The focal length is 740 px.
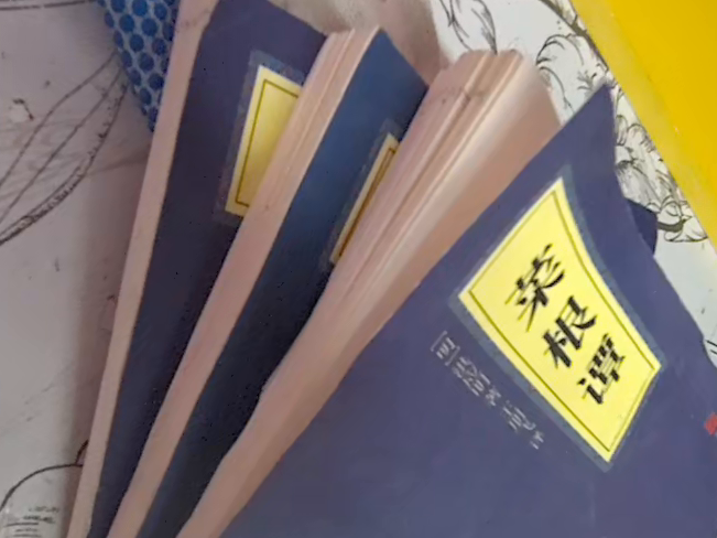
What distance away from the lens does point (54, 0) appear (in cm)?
15.7

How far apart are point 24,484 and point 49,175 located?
0.197ft

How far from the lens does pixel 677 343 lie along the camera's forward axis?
216 mm

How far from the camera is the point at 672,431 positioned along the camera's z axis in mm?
226

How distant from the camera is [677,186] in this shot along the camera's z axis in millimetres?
323

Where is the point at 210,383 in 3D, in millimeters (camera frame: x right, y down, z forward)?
(-30, 21, 144)

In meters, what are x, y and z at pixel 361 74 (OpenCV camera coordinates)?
(0.000, -0.038, 0.156)

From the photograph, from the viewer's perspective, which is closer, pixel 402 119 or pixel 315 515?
pixel 315 515

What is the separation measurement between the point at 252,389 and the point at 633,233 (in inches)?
4.00

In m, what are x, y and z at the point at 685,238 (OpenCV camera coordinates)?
(0.139, -0.012, 0.326)

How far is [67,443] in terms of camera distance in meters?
0.154

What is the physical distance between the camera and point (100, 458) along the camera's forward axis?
14.5 cm

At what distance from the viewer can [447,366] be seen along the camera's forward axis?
0.519 ft

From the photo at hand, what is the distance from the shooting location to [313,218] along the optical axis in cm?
15.3

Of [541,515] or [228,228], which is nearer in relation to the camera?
[228,228]

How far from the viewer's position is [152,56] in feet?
0.522

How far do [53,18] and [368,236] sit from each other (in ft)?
0.267

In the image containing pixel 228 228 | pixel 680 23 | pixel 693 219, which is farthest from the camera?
pixel 693 219

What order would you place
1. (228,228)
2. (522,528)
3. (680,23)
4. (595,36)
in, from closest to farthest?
(228,228) → (522,528) → (595,36) → (680,23)

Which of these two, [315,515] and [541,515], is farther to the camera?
[541,515]

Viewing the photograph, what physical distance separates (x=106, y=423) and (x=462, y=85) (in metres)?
0.097

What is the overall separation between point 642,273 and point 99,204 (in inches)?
5.33

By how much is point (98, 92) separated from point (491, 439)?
116 mm
